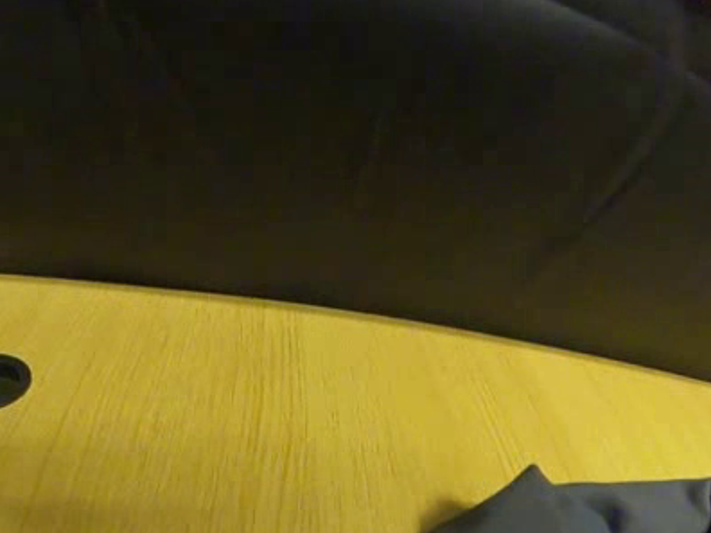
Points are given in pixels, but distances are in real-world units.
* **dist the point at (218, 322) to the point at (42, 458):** 15.2 centimetres
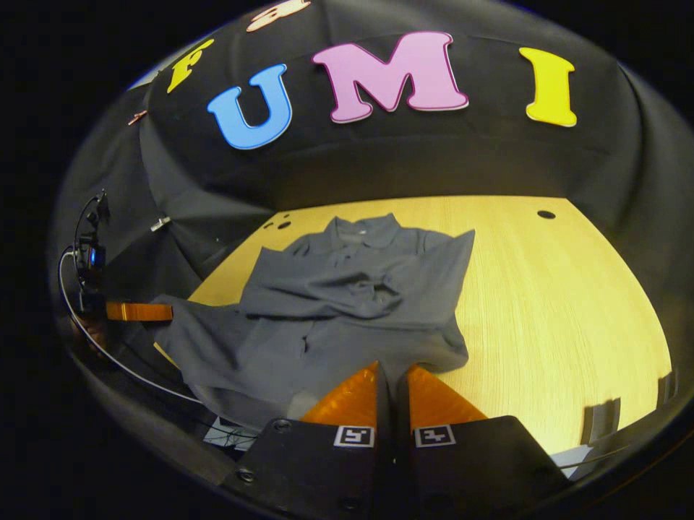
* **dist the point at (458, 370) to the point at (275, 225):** 80.1 centimetres
